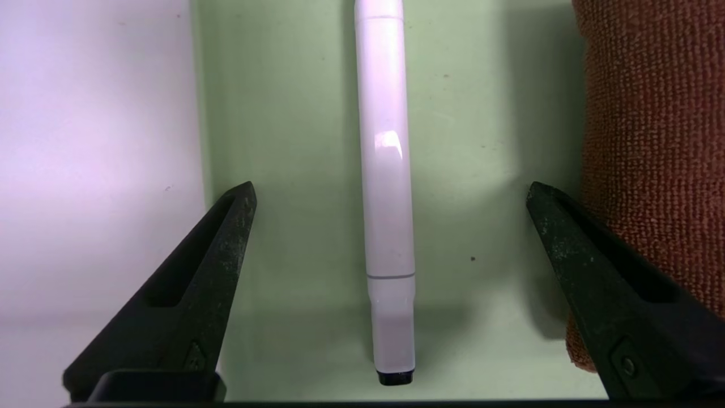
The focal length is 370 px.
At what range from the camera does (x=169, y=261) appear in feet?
0.27

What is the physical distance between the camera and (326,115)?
0.413 ft

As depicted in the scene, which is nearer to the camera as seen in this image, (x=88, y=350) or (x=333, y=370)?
(x=88, y=350)

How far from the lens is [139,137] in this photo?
130mm

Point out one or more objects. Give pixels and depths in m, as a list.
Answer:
- marker pen [386,169]: 0.112 m

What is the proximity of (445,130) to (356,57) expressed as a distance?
0.129 ft

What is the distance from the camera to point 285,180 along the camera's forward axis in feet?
0.42

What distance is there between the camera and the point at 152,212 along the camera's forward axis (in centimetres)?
13.2

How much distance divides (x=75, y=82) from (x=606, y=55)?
0.560ft

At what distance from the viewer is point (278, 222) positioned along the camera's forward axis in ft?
0.42

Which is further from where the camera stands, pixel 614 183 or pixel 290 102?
pixel 290 102

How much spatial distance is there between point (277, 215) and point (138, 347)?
0.224 feet

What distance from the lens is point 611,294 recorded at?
0.257 feet

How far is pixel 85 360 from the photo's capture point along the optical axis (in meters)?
0.06

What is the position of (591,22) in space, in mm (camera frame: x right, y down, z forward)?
(62, -50, 98)

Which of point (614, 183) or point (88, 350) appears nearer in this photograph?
point (88, 350)

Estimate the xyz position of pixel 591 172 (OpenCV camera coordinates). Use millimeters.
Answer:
(66, -10, 104)

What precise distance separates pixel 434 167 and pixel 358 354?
0.235 feet
